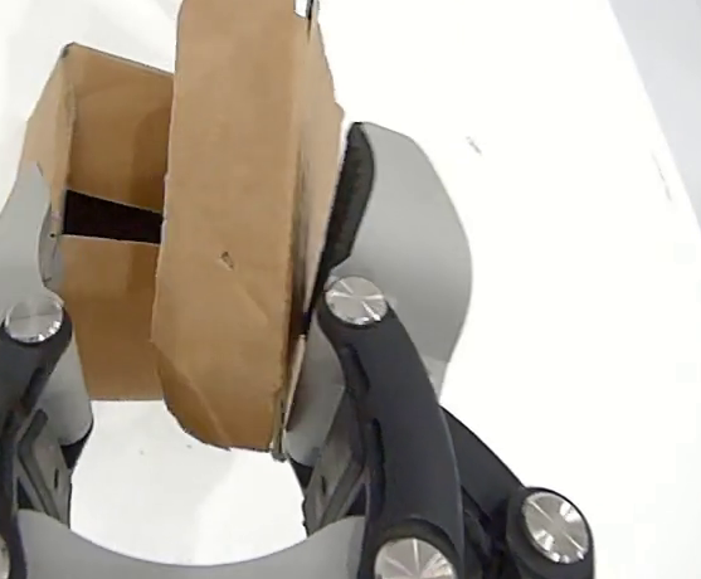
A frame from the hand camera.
Operator: How far from the camera would you say the spot at pixel x=238, y=534 is in centimetres? Number only.
Robot: 24.1
Operator: How far from the camera would you say the spot at pixel x=351, y=92 is in centimetres? Number only.
Robot: 27.0
Operator: How far from the camera would you say the spot at pixel x=476, y=332 is in centimetres? Number only.
Robot: 30.7
Operator: How far from the camera would you say the spot at pixel x=457, y=408 is in centimetres? Number only.
Robot: 30.0
